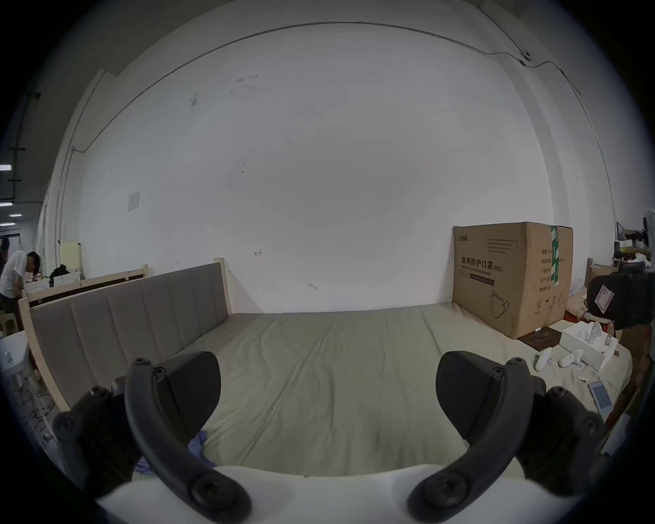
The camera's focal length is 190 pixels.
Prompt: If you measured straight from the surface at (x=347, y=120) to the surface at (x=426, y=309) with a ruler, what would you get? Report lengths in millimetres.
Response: ~1284 millimetres

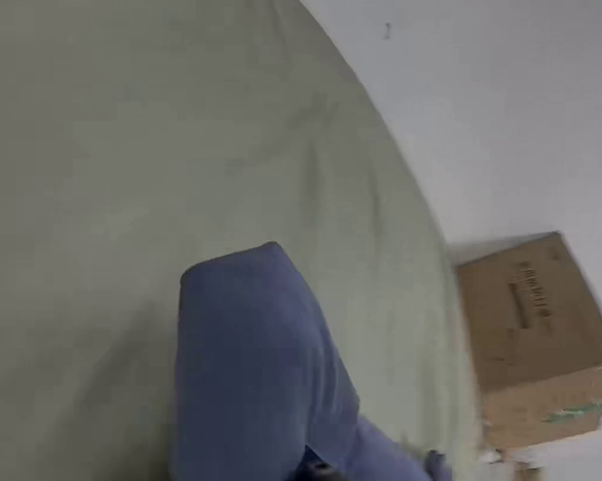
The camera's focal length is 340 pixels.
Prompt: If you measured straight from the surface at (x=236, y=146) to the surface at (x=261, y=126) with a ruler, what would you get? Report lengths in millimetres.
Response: ~54 millimetres

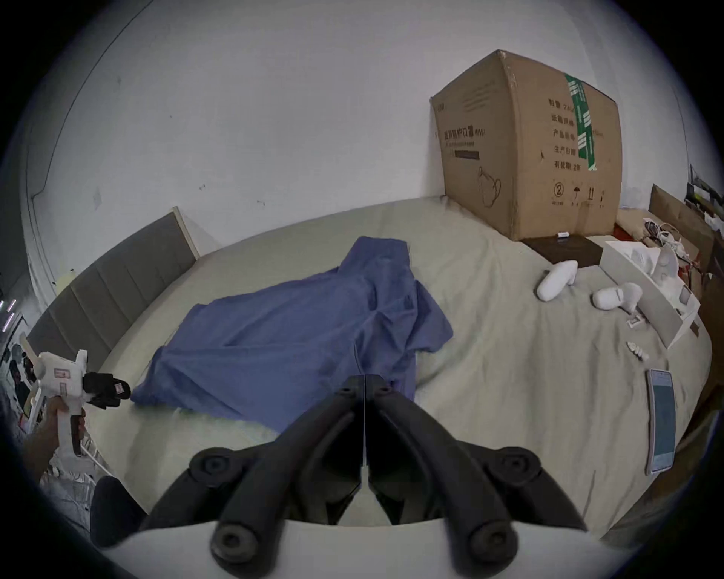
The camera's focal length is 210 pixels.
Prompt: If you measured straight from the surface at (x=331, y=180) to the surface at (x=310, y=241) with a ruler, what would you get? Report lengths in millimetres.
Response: ~416 millimetres

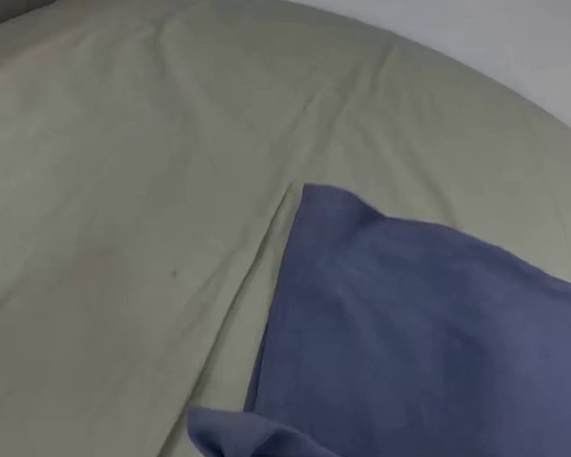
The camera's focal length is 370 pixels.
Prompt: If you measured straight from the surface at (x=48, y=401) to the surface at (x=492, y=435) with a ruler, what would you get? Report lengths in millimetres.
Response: ~225 millimetres

